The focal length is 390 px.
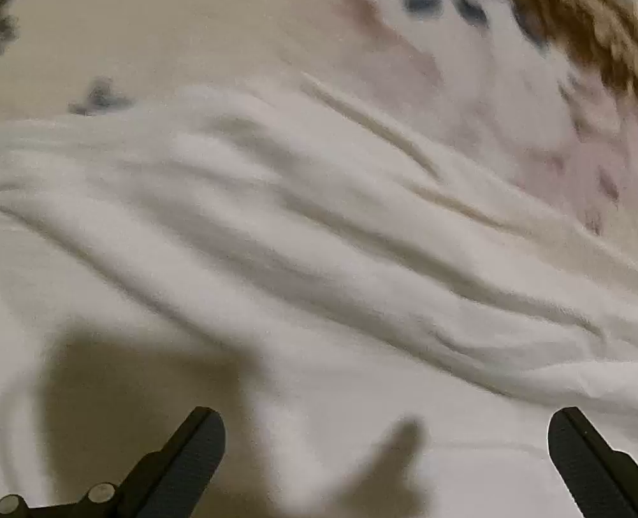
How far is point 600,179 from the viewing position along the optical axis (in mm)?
171

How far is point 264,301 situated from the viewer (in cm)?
14.0

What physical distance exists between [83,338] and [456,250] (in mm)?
159

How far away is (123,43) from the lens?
15.3 cm

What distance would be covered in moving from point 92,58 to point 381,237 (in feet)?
0.548

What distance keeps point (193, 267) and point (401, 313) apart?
80 mm

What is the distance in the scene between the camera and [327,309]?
14.1cm

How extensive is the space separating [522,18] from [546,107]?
0.225 ft

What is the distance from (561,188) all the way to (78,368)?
0.246m

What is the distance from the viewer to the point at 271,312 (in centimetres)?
14.0

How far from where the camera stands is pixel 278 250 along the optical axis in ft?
0.464

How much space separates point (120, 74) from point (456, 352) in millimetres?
195

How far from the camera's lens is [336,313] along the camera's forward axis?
14.1cm

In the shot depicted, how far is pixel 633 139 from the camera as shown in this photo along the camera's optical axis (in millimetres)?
175

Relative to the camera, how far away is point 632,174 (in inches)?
6.71

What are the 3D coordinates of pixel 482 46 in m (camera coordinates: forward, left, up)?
(0.180, -0.085, 0.122)

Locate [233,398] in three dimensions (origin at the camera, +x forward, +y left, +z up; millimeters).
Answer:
(143, 35, -53)

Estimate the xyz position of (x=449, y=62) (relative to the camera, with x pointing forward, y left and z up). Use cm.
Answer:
(17.6, -6.3, 10.5)
